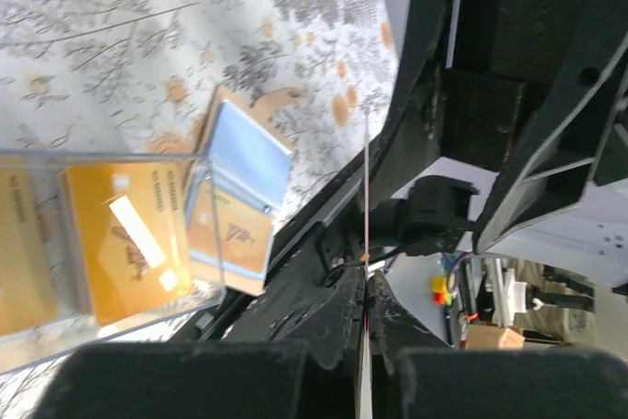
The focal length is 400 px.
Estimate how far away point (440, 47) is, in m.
0.187
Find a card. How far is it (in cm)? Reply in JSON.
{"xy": [15, 294], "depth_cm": 21.0}
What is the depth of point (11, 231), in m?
0.209
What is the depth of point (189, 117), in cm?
30.9
